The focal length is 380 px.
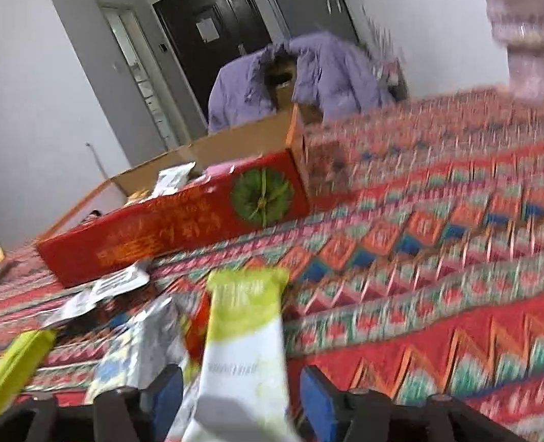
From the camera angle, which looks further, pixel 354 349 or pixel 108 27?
pixel 108 27

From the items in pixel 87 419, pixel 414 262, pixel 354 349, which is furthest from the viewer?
pixel 414 262

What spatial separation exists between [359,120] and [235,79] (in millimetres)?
770

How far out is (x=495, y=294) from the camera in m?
0.19

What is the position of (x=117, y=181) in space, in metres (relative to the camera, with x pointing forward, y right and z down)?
(0.598, -0.256, -0.072)

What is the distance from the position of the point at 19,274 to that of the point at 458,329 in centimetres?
70.1

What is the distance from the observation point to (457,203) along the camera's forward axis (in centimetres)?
28.7

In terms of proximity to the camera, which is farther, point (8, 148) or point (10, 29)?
point (8, 148)

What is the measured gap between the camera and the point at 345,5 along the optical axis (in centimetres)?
262.3

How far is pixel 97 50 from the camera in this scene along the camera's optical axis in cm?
277.6

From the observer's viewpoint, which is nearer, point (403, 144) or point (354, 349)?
point (354, 349)

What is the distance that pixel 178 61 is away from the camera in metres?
4.54

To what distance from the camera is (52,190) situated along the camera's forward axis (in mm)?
2959

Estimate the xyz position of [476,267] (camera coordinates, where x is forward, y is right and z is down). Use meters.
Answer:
(0.214, 0.129, 0.025)

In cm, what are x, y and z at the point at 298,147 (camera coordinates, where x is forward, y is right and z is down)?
(37.7, 2.7, -7.4)

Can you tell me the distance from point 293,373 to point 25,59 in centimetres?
332.6

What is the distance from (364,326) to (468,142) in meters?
0.30

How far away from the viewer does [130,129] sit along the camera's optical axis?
9.996 ft

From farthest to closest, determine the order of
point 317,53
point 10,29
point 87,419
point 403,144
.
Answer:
point 10,29, point 317,53, point 403,144, point 87,419

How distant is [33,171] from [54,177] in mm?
234

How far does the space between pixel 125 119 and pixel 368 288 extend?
3.18 m

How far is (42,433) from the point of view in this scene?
6.1cm

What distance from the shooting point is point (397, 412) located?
84 millimetres
